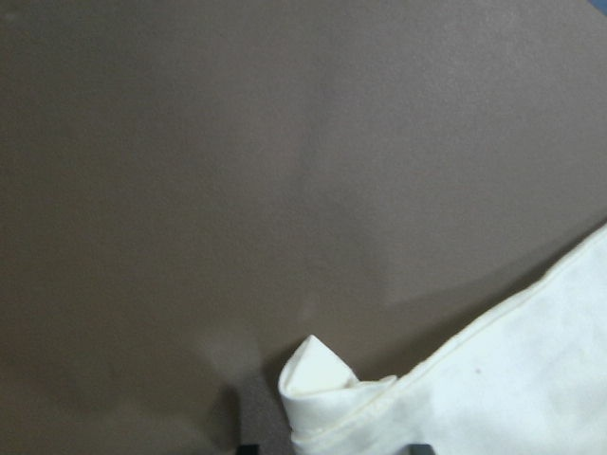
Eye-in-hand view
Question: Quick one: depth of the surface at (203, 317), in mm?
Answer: 156 mm

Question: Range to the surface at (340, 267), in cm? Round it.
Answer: 17 cm

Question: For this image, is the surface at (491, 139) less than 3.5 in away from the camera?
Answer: No

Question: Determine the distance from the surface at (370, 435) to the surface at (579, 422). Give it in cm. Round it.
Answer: 10 cm

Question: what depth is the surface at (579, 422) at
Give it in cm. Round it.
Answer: 19 cm

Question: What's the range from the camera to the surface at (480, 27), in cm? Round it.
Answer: 17 cm

